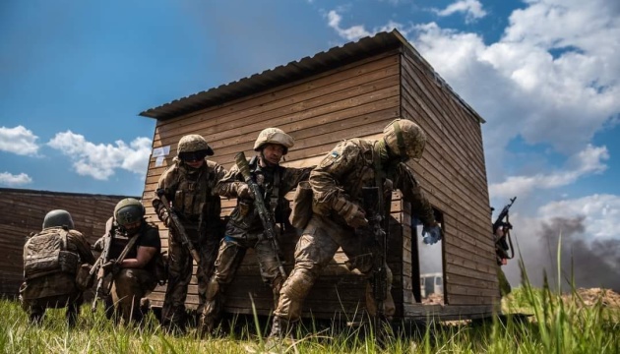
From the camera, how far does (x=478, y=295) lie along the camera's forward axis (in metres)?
7.43

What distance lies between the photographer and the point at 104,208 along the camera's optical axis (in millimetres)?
14578

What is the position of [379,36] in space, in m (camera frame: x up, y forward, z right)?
(2.02, 5.59, 1.00)

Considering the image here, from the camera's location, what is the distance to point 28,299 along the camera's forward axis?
5.08 meters

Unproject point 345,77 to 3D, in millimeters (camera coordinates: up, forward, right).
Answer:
(1587, 6172, 571)

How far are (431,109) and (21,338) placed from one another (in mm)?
6096

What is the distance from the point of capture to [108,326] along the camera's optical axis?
2934 millimetres

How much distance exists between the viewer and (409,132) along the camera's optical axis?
13.0 ft

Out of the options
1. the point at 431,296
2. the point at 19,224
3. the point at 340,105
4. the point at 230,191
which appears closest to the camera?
the point at 230,191

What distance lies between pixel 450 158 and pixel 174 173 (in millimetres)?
4849

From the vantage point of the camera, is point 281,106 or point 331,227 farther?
point 281,106

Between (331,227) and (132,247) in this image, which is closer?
(331,227)

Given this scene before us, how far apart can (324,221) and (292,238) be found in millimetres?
1711

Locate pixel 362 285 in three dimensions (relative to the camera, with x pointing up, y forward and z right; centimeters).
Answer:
(-139, 496, 67)

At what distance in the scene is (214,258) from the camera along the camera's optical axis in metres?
5.41

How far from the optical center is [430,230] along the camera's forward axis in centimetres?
467

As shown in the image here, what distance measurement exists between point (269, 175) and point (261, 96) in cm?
278

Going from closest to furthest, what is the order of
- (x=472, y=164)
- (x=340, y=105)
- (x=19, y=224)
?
(x=340, y=105)
(x=472, y=164)
(x=19, y=224)

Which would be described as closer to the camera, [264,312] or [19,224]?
[264,312]

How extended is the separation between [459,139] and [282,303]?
5600 mm

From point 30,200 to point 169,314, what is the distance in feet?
34.1

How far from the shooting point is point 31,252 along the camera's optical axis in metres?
5.25

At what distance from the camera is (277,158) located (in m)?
4.92
